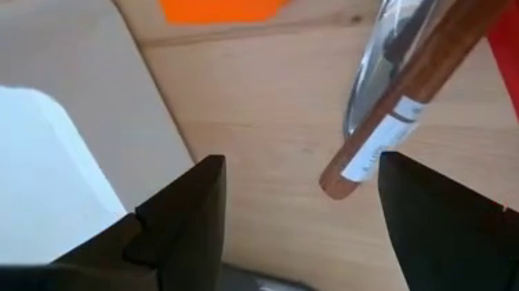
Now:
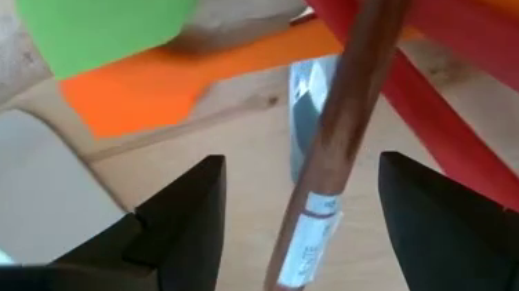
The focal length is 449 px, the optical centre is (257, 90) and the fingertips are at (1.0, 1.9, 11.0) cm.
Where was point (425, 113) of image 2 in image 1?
[518, 58]
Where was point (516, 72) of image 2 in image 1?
out of view
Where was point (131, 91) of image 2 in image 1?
out of view
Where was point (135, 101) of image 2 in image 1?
out of view
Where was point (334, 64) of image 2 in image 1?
out of view
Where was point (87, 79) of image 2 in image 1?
out of view
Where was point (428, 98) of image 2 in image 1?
out of view
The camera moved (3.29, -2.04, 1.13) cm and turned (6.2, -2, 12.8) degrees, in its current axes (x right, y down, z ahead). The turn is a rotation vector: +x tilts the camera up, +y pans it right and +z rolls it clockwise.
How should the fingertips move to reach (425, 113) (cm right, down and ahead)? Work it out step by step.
Same point in image 1: (518, 58)
Lens distortion: small
With the camera's turn undone = (518, 58) rotated by (-6.2, 2, -12.8) degrees = (528, 47)
Shift in x = 528 − 425 = 103 px
Pixels from centre = 528 − 257 = 271 px
Depth = (focal length × move right − pixels from centre × move ahead) / shift = (449 × 3.29 − 271 × 1.13) / 103 = (1477.21 − 306.23) / 103 = 1170.98 / 103 = 11.4 cm
Right of the camera = (x − centre x) × depth / focal length = (425 − 257) × 11.4 / 449 = 4.3 cm
Down from the camera = (y − centre y) × depth / focal length = (113 − 90) × 11.4 / 449 = 0.6 cm
From the fingertips = (right, down, depth) − fingertips = (4.3, 0.6, 11.4) − (1.0, 1.9, 11.0) = (3.3, -1.3, 0.4) cm
Between the fingers? maybe
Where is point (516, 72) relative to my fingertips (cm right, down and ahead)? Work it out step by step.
Same point in image 1: out of view, so can't triangulate
Depth by eye ≈ 10.0 cm
Right of the camera = (x − centre x) × depth / focal length = (516 − 257) × 10.0 / 449 = 5.8 cm
Down from the camera = (y − centre y) × depth / focal length = (72 − 90) × 10.0 / 449 = -0.4 cm
From the fingertips = (right, down, depth) − fingertips = (5.8, -0.4, 10.0) − (1.0, 1.9, 11.0) = (4.8, -2.3, -1.0) cm
Between the fingers? no
